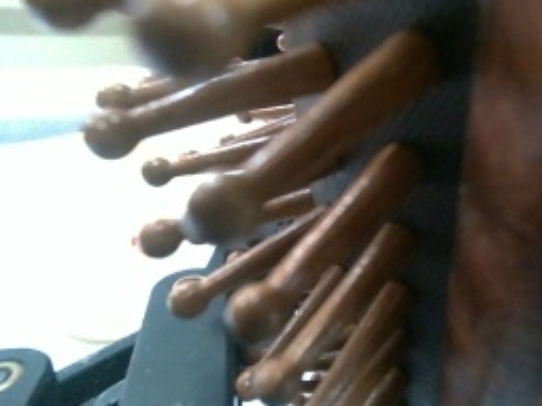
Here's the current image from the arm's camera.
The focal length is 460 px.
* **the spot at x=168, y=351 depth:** 6.9 cm.
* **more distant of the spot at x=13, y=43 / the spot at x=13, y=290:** The spot at x=13, y=43.
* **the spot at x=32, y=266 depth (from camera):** 33.8 cm.
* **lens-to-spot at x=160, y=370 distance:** 6.6 cm.
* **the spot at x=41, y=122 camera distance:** 164.0 cm.
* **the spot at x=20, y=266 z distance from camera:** 33.6 cm.
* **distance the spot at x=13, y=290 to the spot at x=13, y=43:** 138.2 cm.
